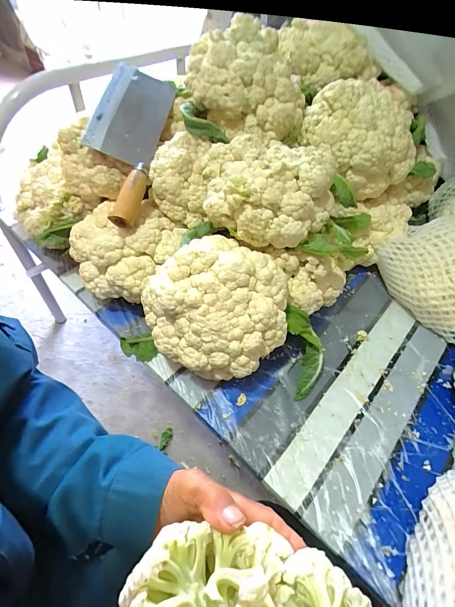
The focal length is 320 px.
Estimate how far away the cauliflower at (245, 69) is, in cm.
49.6
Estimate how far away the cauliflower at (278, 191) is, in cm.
43.7
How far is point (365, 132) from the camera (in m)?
0.468
